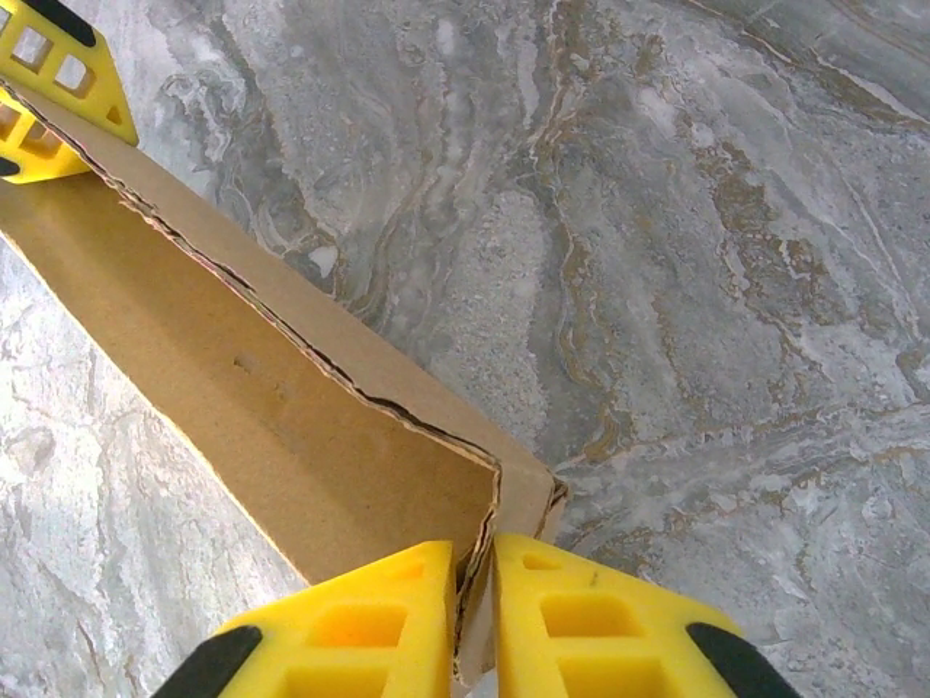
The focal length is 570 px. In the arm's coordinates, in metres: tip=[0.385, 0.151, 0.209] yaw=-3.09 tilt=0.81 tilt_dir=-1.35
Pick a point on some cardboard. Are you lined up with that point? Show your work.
Cardboard: at (150, 297)
Where the gripper would land, going straight down: (542, 562)
Error right in the picture ~ -0.095 m
Error up in the picture ~ 0.071 m
Picture right, in the arm's axes = (cos(yaw), sin(yaw)) = (cos(-3.09), sin(-3.09)) = (-0.999, -0.052)
Picture up, in the arm's axes = (-sin(yaw), cos(yaw)) = (0.052, -0.999)
Move = error right * picture right + error up * picture up = -0.095 * (-0.999, -0.052) + 0.071 * (0.052, -0.999) = (0.099, -0.066) m
Target = tip + move = (0.385, 0.151) + (0.099, -0.066) = (0.484, 0.085) m
Distance to move = sqrt(0.099**2 + (-0.066)**2) = 0.119 m
Lined up (within 0.02 m)? 0.119 >= 0.02, so no
